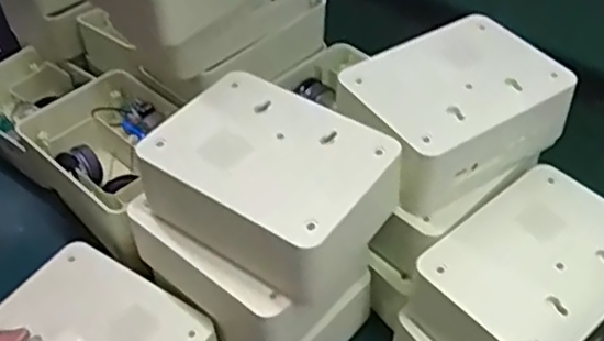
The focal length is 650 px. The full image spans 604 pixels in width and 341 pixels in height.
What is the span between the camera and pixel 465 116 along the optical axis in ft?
1.371

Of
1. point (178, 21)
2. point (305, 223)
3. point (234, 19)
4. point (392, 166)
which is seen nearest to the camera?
point (305, 223)

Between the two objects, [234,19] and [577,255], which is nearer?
[577,255]

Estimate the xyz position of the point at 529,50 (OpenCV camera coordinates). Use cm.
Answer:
(16.2, -8.5, 45.8)

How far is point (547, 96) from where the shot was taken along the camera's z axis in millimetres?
431

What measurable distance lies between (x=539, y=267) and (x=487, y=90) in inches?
4.76

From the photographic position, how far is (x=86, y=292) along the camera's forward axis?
0.465 metres

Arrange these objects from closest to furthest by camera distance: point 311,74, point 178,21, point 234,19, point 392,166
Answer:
1. point 392,166
2. point 178,21
3. point 234,19
4. point 311,74

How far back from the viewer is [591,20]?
3.006ft

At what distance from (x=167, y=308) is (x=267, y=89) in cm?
16.4

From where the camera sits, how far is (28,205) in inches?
23.79

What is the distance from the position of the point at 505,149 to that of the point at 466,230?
0.061m

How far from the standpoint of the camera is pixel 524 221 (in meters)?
0.427

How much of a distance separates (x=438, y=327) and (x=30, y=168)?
1.257 feet

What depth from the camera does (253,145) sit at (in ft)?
1.309

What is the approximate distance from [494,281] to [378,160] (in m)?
0.104

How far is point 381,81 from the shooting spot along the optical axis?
1.456ft

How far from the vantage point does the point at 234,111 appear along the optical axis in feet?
1.384

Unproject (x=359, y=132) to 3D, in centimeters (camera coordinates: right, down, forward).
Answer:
(3.6, -2.4, 40.7)

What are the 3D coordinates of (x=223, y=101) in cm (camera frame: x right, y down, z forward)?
(-5.2, -4.5, 43.1)

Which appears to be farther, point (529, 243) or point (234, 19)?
point (234, 19)

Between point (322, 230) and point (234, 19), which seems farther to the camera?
point (234, 19)

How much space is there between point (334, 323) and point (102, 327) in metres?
0.157
